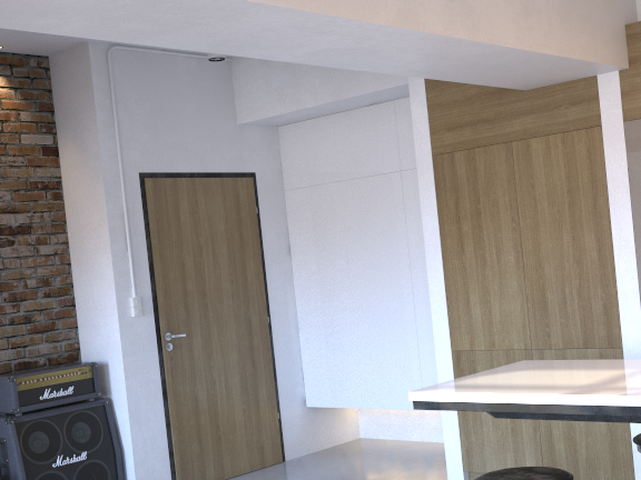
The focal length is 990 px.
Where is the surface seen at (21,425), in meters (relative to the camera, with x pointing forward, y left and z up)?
(5.99, 1.76, -1.10)

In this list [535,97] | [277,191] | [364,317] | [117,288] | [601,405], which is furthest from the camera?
[277,191]

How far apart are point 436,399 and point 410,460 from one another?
3.26 metres

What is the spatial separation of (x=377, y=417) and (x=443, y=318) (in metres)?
2.12

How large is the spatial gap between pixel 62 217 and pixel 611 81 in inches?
144

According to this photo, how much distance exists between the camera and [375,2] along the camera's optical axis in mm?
3511

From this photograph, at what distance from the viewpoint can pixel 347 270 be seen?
7.06 meters

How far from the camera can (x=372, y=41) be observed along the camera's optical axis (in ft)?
12.4

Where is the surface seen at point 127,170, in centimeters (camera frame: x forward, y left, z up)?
(649, 123, 44)

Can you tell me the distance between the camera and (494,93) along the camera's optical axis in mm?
5468

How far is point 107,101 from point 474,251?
8.37 ft

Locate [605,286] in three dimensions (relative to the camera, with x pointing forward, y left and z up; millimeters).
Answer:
(5045, -1489, -240)

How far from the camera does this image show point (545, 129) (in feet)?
17.2

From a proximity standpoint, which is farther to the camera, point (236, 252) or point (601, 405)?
point (236, 252)

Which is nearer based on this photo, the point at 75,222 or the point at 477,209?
the point at 477,209

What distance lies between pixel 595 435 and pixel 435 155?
1.85 metres

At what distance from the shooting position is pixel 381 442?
296 inches

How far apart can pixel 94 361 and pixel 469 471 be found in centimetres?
254

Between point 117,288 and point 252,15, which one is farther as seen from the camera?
point 117,288

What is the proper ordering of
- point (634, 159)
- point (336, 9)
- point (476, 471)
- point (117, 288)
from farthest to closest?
point (117, 288)
point (476, 471)
point (634, 159)
point (336, 9)

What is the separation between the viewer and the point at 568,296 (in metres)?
5.20

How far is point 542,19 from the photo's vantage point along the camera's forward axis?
14.2 feet

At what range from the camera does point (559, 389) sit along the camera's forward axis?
337 centimetres
